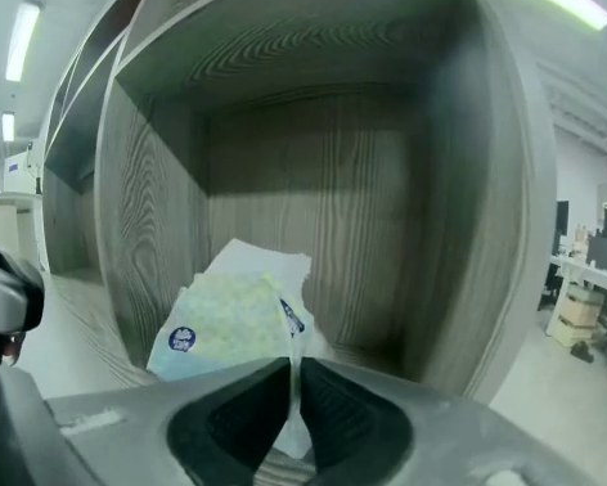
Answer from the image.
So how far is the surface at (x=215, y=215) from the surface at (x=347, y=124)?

Approx. 7.1in

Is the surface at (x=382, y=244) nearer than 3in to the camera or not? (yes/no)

No

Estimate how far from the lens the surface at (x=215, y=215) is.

Approx. 9.0in

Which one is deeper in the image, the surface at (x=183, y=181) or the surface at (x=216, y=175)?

The surface at (x=216, y=175)

